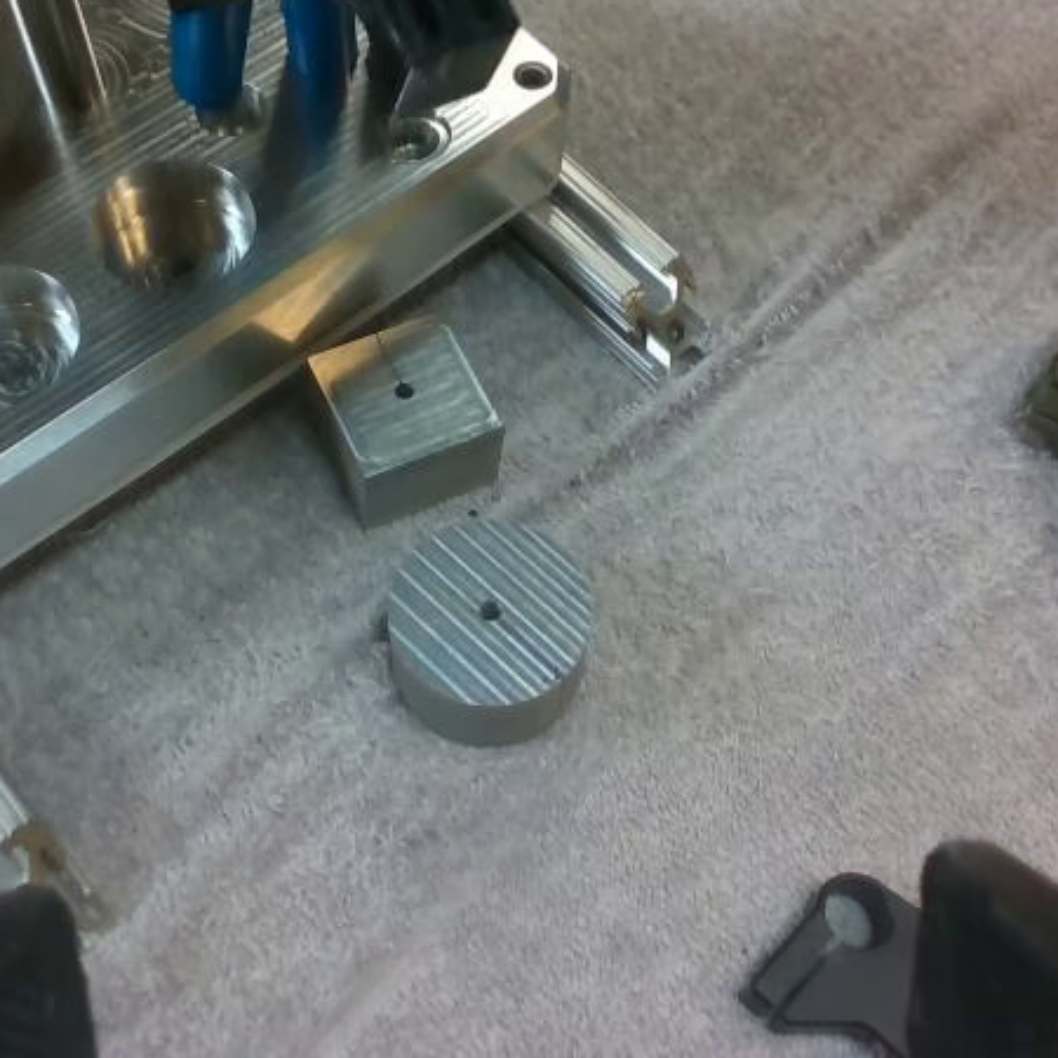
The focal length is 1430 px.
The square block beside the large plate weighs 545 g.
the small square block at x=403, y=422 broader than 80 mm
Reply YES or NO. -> NO
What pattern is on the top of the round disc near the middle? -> Straight parallel lines
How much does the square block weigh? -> 545 g
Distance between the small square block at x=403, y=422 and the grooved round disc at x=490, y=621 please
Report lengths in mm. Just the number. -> 59
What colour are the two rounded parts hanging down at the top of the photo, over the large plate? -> Blue
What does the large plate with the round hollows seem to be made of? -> Shiny metal
